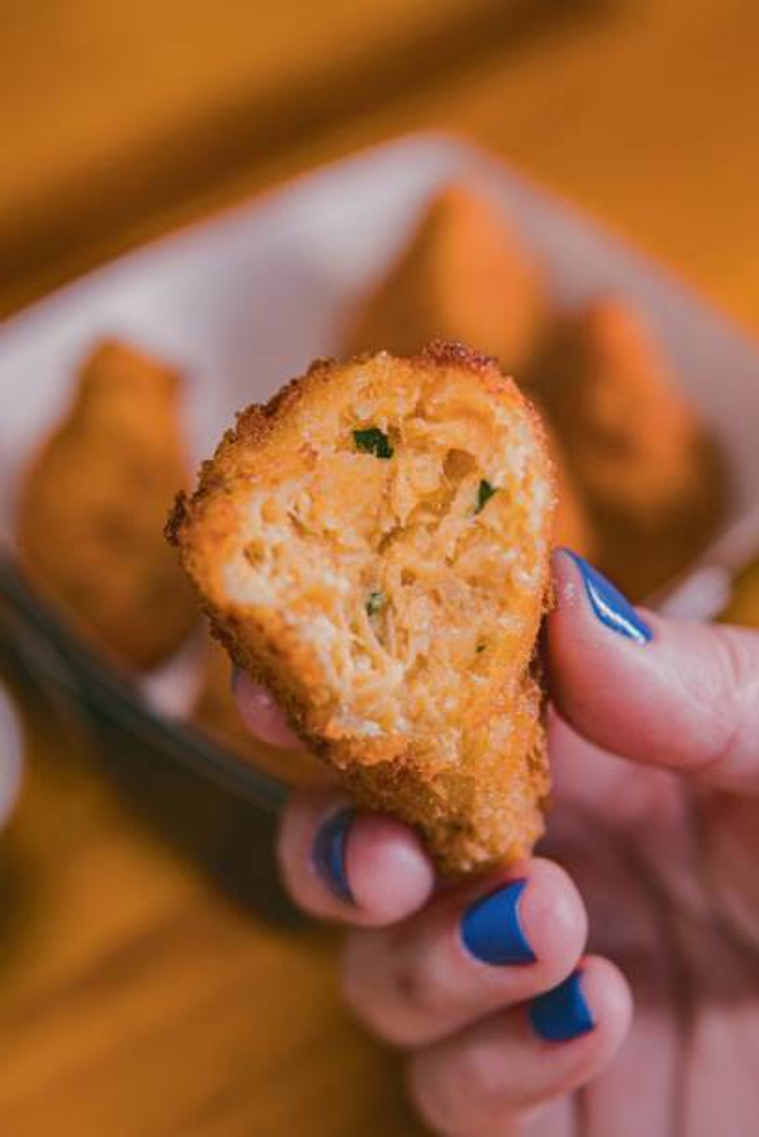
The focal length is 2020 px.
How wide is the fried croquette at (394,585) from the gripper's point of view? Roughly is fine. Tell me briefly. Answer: 41 mm wide.
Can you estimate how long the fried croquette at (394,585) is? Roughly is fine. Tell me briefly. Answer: Estimated 62 mm.
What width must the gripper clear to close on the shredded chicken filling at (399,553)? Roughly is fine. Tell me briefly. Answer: My estimate is 35 mm.
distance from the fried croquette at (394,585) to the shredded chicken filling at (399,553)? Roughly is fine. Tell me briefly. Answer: Just about 4 mm.
